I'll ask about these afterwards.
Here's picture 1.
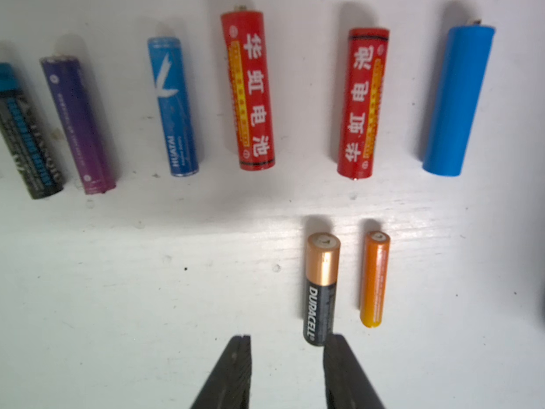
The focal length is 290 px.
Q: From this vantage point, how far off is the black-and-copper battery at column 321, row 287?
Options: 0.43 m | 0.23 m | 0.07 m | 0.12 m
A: 0.12 m
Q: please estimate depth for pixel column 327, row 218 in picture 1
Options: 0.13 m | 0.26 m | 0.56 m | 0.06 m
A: 0.13 m
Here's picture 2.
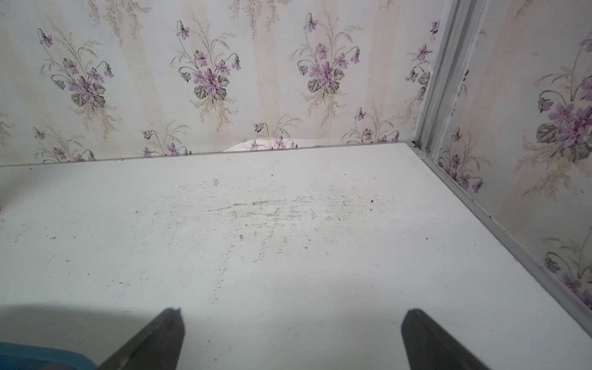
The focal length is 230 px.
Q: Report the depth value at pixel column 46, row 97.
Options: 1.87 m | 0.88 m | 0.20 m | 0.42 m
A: 0.42 m
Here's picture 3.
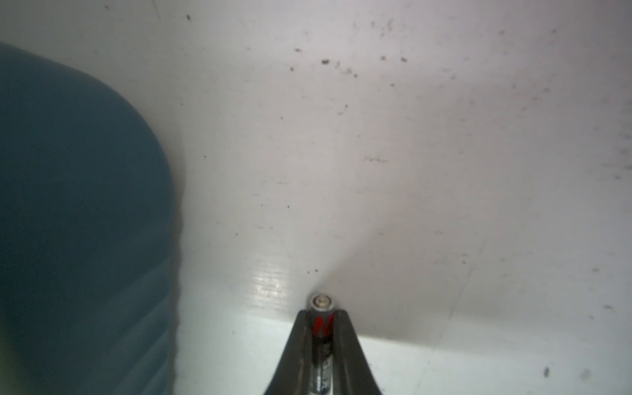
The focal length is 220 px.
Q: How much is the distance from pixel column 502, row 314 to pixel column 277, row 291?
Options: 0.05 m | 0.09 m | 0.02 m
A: 0.09 m
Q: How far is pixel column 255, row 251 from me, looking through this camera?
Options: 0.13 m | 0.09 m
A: 0.09 m
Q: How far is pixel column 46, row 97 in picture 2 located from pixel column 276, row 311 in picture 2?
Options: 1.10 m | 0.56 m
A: 0.56 m
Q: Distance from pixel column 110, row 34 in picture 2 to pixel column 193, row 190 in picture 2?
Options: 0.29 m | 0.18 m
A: 0.29 m
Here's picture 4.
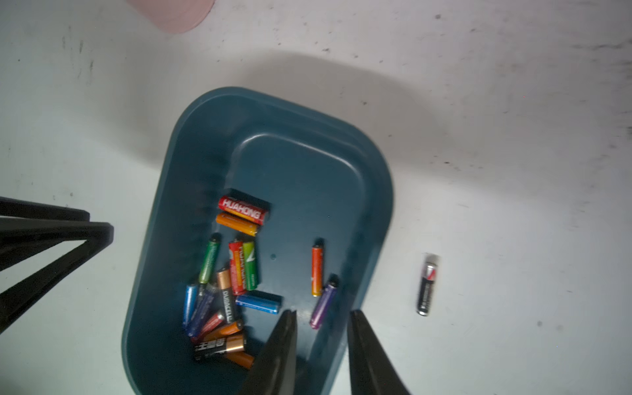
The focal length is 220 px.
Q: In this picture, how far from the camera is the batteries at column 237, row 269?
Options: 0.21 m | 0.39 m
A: 0.21 m
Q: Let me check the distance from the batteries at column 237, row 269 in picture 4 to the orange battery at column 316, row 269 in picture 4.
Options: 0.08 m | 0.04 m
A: 0.08 m
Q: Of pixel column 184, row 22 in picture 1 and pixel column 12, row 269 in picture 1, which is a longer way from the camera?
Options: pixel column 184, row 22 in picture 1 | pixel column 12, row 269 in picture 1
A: pixel column 12, row 269 in picture 1
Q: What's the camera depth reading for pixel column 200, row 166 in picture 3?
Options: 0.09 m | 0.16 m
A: 0.09 m
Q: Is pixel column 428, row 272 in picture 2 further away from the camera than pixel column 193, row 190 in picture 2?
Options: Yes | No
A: No
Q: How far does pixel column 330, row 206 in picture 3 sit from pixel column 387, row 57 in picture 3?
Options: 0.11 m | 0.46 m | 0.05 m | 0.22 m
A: 0.05 m
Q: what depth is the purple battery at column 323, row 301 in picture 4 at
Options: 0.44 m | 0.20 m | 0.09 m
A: 0.20 m
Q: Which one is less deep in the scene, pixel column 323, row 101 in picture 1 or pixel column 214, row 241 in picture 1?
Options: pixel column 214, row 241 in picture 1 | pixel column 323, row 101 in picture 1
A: pixel column 323, row 101 in picture 1
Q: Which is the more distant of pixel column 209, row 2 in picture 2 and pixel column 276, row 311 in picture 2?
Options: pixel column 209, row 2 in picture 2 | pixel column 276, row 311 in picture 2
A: pixel column 209, row 2 in picture 2
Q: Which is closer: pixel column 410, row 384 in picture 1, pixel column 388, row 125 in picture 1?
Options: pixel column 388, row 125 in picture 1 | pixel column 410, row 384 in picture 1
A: pixel column 388, row 125 in picture 1
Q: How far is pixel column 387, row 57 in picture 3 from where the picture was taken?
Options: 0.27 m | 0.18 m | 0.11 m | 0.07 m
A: 0.07 m
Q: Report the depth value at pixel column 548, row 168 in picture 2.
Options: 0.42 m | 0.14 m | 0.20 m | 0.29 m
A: 0.29 m
